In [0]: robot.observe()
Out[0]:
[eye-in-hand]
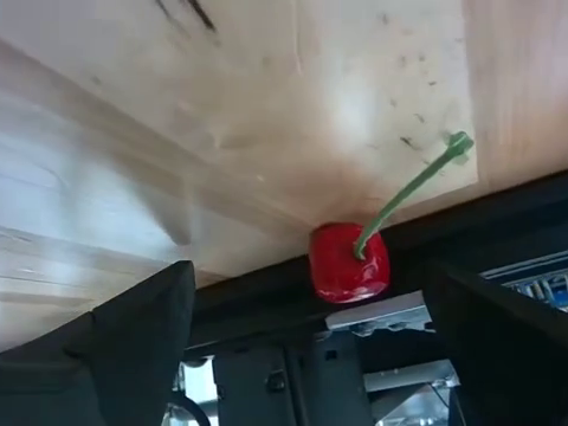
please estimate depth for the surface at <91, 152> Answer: 5.8 cm
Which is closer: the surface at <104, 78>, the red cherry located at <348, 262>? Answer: the surface at <104, 78>
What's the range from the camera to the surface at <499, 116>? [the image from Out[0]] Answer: 7.0 cm
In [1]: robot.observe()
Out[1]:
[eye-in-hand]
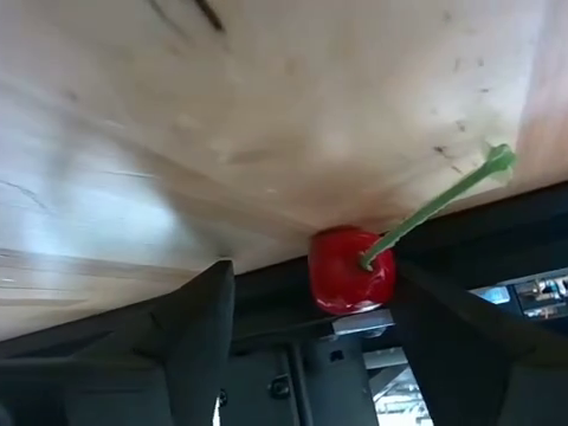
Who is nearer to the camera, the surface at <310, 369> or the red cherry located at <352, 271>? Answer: the red cherry located at <352, 271>
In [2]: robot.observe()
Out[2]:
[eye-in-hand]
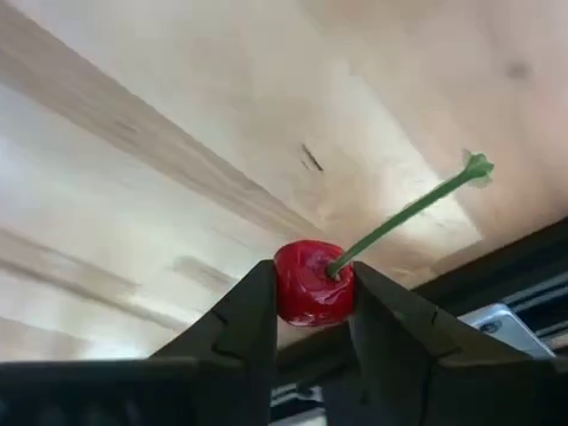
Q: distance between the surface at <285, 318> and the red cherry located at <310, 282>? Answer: 1.2 cm
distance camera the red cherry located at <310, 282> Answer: 9.4 cm
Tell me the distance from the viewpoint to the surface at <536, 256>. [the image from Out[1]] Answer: 9.3 cm
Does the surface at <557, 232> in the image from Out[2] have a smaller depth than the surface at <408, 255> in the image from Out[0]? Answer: no
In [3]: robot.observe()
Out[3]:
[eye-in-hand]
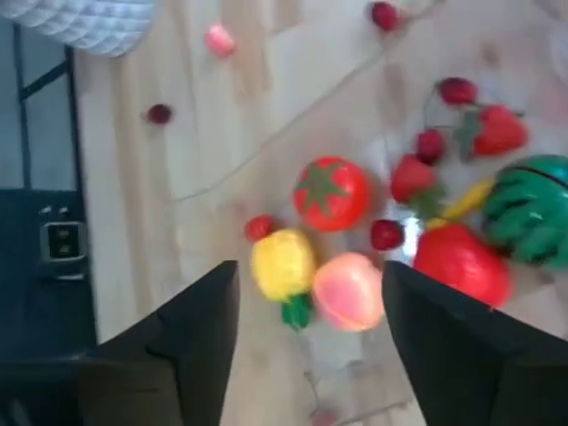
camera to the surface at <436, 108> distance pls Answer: 27.7 cm
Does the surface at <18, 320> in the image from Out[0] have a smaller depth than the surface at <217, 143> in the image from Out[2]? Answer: no
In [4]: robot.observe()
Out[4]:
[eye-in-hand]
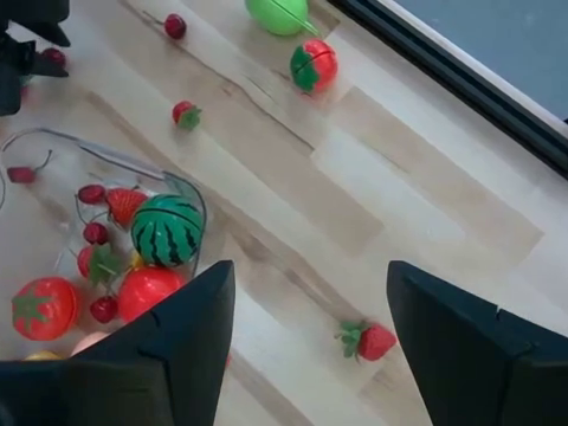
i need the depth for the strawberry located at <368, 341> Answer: 31.9 cm
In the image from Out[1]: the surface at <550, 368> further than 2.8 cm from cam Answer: yes
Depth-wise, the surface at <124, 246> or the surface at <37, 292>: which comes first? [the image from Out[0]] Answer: the surface at <124, 246>
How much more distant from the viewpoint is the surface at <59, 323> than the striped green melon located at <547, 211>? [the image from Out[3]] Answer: 25.6 cm
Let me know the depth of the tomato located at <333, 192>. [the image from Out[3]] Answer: 25.7 cm
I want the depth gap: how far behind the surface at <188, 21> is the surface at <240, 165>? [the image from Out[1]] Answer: 2.4 cm
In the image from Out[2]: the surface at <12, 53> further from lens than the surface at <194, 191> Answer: no
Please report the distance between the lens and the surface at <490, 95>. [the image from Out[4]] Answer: 35.4 cm
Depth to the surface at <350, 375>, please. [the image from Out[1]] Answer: 12.7 cm
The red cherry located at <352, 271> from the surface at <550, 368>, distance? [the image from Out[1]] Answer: 4.3 cm
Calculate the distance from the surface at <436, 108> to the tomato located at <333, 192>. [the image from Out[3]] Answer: 10.0 cm
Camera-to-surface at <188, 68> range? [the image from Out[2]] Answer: 9.3 cm
